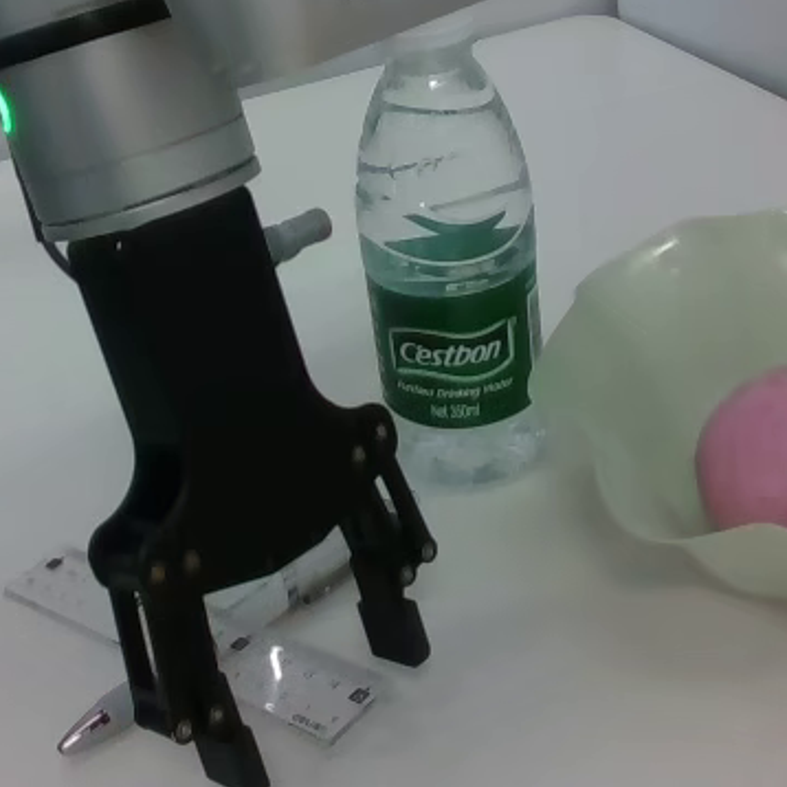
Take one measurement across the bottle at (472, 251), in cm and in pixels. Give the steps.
Real size ≈ 5.7 cm
Edges: (364, 262), (535, 245)
Apparent size = √((535 − 364)² + (262 − 245)²) = 172 px
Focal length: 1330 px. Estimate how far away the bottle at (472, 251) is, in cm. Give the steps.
Distance from the camera = focal length × real size ÷ apparent size = 1330 × 5.7 ÷ 172 = 44.1 cm
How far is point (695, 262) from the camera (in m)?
0.494
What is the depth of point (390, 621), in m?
0.383
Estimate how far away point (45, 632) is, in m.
0.444
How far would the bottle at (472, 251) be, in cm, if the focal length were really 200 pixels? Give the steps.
Distance from the camera = focal length × real size ÷ apparent size = 200 × 5.7 ÷ 172 = 6.6 cm
